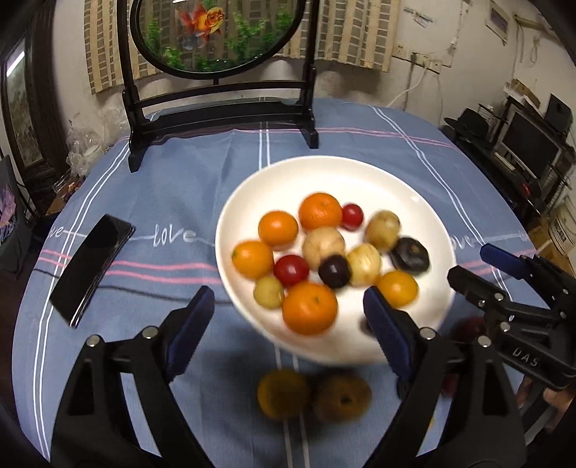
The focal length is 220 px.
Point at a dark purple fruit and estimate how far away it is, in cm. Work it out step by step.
Position in the image: (334, 270)
Edge pixels: (321, 279), (349, 265)
Size in the image = √((349 − 321)² + (279 − 265)²) = 31 px
True size ≈ 2.4 cm
Depth = focal length × true size / size in the image = 220 × 2.4 / 31 = 17.0 cm
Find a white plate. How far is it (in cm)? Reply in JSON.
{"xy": [280, 185], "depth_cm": 26.7}
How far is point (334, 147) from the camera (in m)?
0.37
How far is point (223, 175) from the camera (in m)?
0.30
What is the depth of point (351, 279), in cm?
17.3
